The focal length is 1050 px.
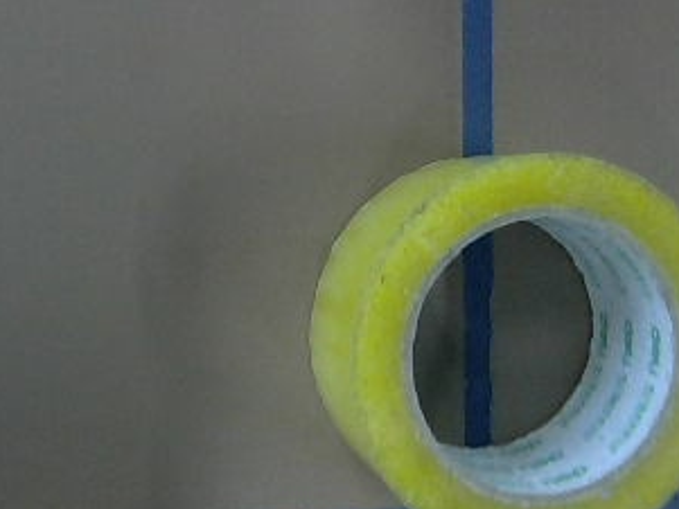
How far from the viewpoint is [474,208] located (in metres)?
0.293

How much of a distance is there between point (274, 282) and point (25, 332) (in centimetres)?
7.9

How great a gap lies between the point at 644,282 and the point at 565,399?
0.197 feet

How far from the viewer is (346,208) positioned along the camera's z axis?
0.335 meters

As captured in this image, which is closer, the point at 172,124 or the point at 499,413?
the point at 172,124

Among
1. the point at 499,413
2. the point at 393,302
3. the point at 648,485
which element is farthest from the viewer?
the point at 499,413

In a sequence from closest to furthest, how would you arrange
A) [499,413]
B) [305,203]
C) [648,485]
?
[648,485]
[305,203]
[499,413]

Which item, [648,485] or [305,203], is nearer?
[648,485]

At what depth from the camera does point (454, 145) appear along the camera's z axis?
1.126ft

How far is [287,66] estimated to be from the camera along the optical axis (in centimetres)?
32.8

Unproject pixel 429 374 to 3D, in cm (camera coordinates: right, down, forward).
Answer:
(2.9, 3.9, 34.7)

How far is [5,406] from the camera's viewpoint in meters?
0.314

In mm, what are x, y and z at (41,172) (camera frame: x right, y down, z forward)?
(-91, -25, 311)

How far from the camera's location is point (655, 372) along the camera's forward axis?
32.1cm

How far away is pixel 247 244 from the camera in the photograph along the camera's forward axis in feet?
1.079

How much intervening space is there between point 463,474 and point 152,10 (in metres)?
0.166

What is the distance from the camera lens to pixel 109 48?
31.4 cm

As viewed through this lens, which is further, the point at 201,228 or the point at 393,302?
the point at 201,228

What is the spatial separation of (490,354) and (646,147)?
86 mm

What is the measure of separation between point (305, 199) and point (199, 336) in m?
0.055

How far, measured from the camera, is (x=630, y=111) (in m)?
0.356

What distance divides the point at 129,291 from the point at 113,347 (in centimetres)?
1.8

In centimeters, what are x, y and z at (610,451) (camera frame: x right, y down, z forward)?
(7.8, 5.8, 31.9)
